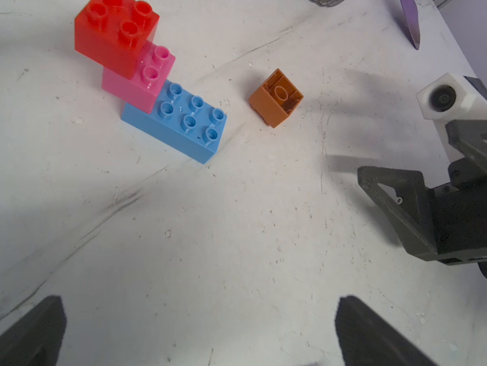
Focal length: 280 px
Prompt: What's the distance from my viewpoint to the pink brick?
(1) 6.1in
(2) 10.7in
Response: 1

Prompt: am I lined up on the pink brick to within 1.1in
(1) Yes
(2) No
Response: 2

